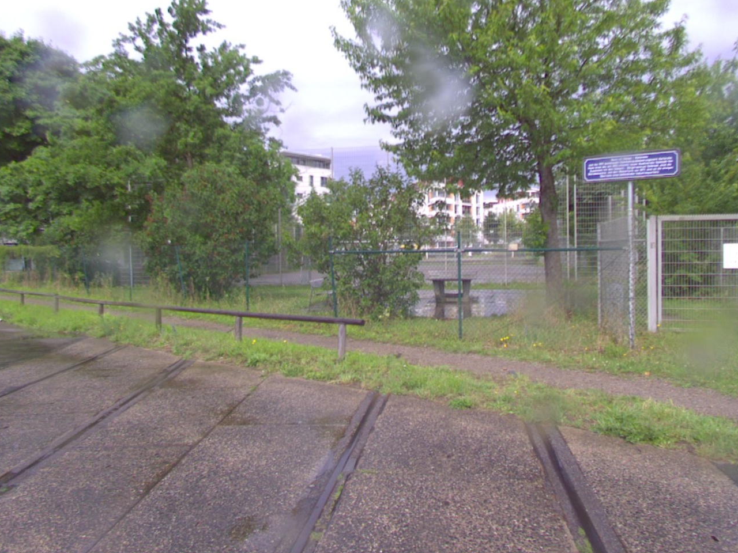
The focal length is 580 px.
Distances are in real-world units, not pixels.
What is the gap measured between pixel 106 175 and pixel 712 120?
783 inches

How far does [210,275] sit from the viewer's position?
1777cm

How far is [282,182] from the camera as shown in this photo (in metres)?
21.1

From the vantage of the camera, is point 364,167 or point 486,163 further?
point 364,167

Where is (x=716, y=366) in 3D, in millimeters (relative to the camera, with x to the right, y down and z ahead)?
(4483, 1132, 7283)

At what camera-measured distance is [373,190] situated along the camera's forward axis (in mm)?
13856

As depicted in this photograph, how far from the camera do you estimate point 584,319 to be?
11460 mm

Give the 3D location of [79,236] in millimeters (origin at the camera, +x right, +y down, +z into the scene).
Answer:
(-11413, -1556, 23134)

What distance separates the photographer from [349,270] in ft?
40.4

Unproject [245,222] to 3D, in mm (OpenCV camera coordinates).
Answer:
(-3428, -1462, 16070)

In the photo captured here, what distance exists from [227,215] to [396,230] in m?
5.90

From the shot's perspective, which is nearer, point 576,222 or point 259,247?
point 259,247

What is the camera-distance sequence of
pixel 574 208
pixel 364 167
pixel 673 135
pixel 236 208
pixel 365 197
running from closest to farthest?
pixel 673 135
pixel 365 197
pixel 236 208
pixel 364 167
pixel 574 208

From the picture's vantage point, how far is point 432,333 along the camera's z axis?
11.4 metres

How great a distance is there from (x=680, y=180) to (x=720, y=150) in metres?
18.5

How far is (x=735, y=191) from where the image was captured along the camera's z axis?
14.3 m

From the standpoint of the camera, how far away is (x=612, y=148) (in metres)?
9.23

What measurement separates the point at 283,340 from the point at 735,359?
752 centimetres

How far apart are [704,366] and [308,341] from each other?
6.52 m

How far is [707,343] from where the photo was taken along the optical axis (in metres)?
9.43

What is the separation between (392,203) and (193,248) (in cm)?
590

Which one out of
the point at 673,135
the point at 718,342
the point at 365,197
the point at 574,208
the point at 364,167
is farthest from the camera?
the point at 574,208

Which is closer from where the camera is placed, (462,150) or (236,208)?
(462,150)
